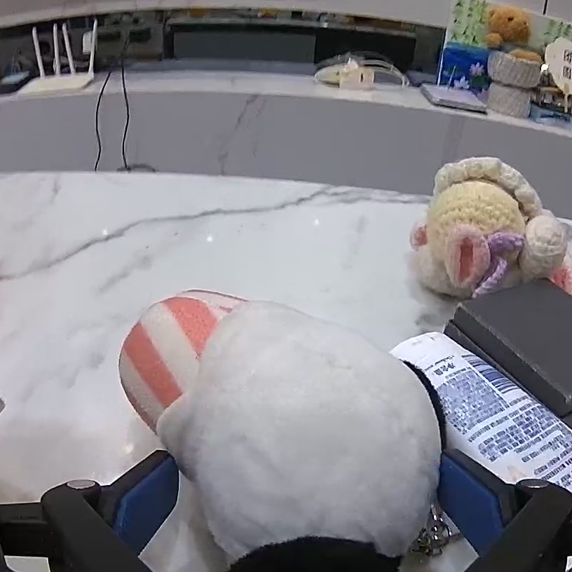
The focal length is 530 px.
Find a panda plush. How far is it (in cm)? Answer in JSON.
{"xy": [306, 439], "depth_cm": 11.5}
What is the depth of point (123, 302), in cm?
26.9
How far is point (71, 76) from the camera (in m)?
1.17
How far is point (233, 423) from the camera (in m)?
0.12
